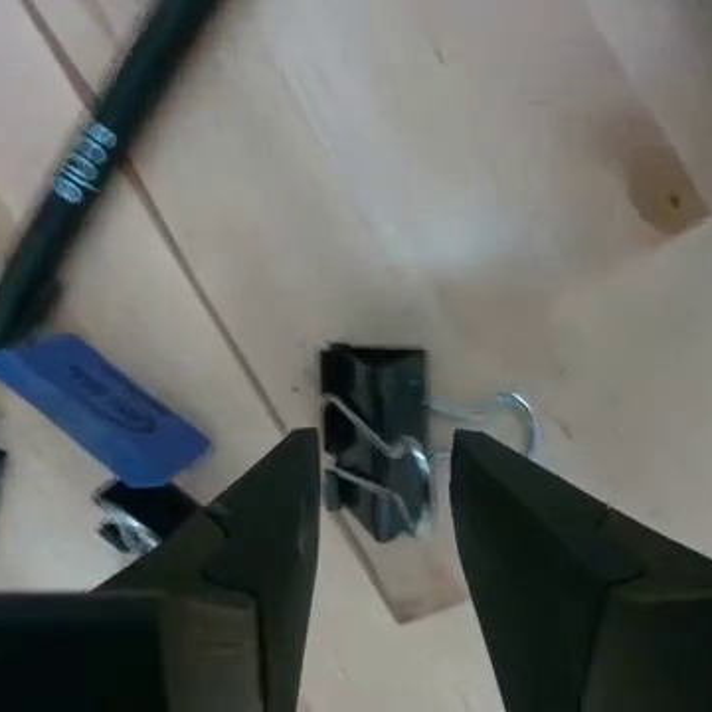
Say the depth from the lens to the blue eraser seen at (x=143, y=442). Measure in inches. 5.2 in
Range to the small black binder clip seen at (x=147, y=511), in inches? 5.6 in
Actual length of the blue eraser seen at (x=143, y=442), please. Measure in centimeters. 4.4 cm
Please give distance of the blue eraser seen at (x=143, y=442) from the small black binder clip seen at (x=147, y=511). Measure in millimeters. 20 mm
